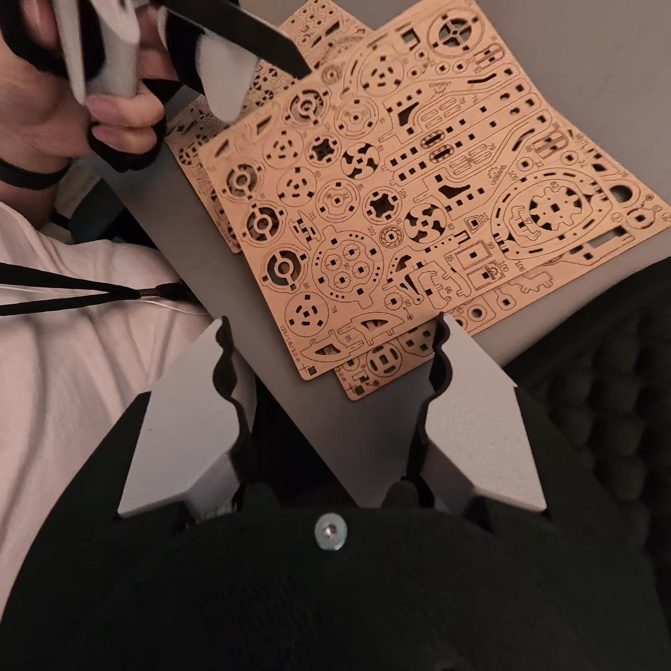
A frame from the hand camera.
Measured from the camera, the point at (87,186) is 0.49m away.
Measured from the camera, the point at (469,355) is 0.10m away.
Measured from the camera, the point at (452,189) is 0.15m away.
